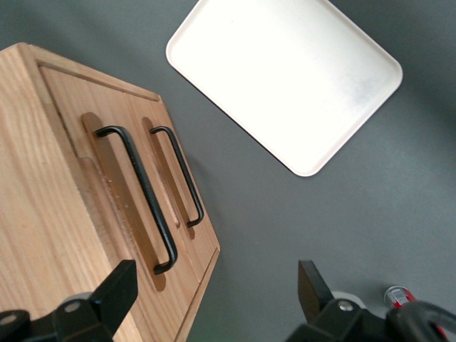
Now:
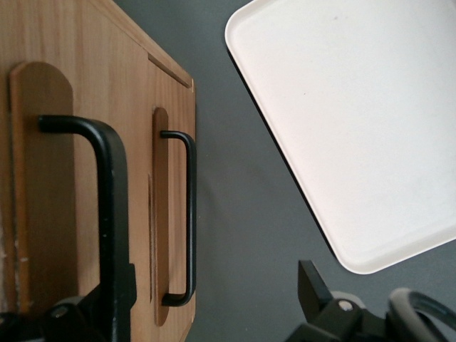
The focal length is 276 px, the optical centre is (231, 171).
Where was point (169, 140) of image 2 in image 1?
[157, 134]
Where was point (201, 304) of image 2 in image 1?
[222, 238]
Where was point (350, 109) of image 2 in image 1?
[263, 74]
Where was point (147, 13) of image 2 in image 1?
[113, 64]
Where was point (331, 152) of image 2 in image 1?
[262, 106]
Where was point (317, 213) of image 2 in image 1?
[269, 148]
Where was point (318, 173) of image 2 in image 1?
[259, 122]
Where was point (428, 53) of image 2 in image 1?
[296, 21]
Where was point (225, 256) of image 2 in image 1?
[224, 200]
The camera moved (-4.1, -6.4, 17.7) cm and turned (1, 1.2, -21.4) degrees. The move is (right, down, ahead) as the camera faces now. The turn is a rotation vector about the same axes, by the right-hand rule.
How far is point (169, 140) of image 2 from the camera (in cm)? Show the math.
Same point in image 1: (157, 134)
Lens distortion: small
With the camera's turn undone = (157, 134) rotated by (-1, -1.2, 21.4) degrees = (169, 113)
Disparity in y = 113 − 140 = -27 px
Pixels from centre = 113 − 171 = -58 px
Depth = (focal length × move down − pixels from centre × move ahead) / disparity = (276 × (-6.4) − (-58) × 17.7) / (-27) = (-1766.4 − (-1026.6)) / (-27) = -739.8 / (-27) = 27.4 cm
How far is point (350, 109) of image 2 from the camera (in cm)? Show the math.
Same point in image 1: (263, 74)
Lens distortion: small
With the camera's turn undone = (263, 74) rotated by (-1, -1.2, 21.4) degrees = (289, 97)
Disparity in x = 289 − 350 = -61 px
Pixels from centre = 289 − 231 = 58 px
Depth = (focal length × move right − pixels from centre × move ahead) / disparity = (276 × (-4.1) − 58 × 17.7) / (-61) = (-1131.6 − 1026.6) / (-61) = -2158.2 / (-61) = 35.4 cm
